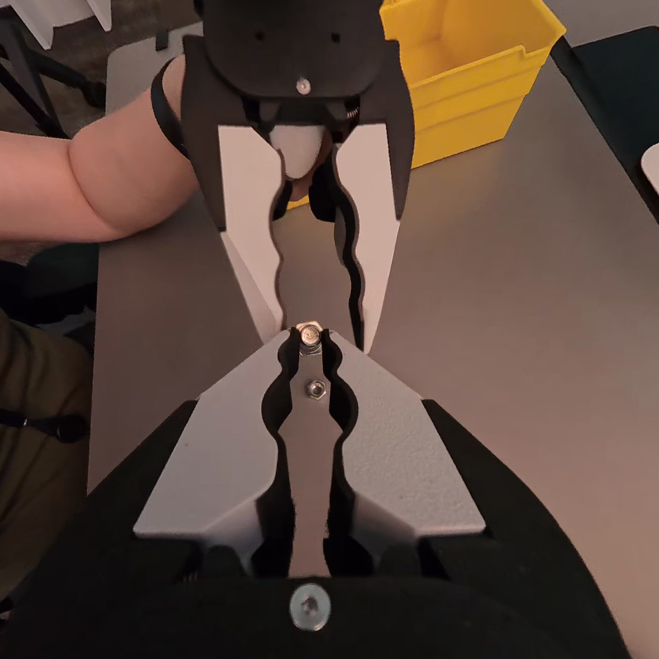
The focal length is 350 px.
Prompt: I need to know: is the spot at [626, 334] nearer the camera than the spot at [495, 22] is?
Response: Yes

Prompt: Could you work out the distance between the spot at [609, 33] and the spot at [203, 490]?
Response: ~64.8 cm

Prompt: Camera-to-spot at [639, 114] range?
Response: ~41.1 cm

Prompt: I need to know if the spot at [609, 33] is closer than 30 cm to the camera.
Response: No

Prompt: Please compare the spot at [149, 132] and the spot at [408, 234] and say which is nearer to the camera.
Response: The spot at [149, 132]

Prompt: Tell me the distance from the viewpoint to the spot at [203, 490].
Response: ~6.7 cm

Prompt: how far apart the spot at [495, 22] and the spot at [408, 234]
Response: ~22.6 cm

